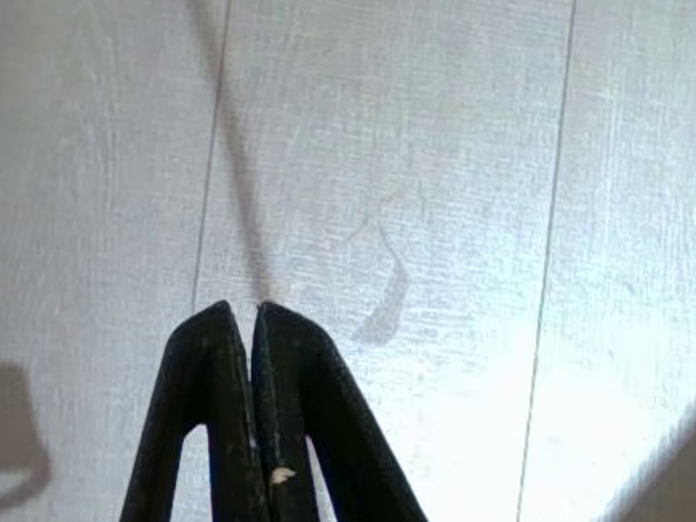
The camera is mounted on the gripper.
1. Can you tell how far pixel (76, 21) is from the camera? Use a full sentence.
From where the picture was taken, pixel (76, 21) is about 594 millimetres away.
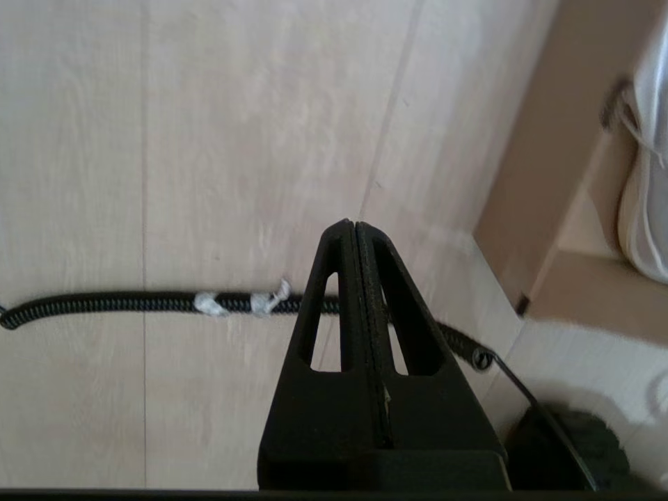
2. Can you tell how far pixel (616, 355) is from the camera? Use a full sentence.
From where the picture was taken, pixel (616, 355) is about 513 millimetres away.
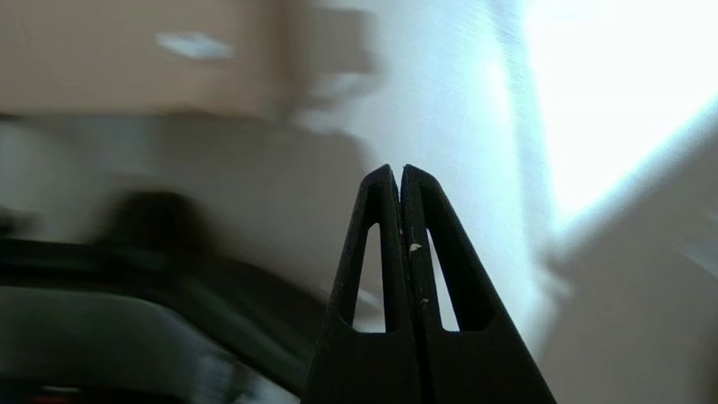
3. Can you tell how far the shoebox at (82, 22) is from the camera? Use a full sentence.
From where the picture was taken, the shoebox at (82, 22) is about 405 millimetres away.
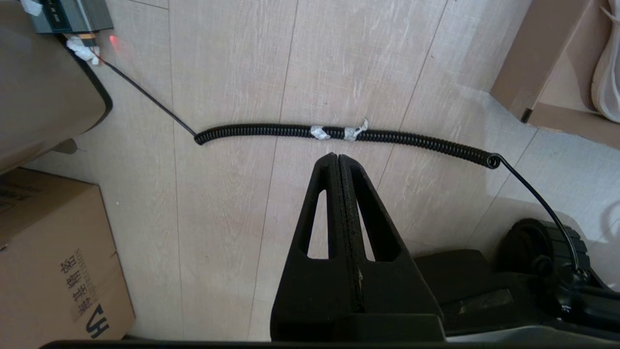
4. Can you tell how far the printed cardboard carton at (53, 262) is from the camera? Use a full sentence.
From where the picture was taken, the printed cardboard carton at (53, 262) is about 709 millimetres away.
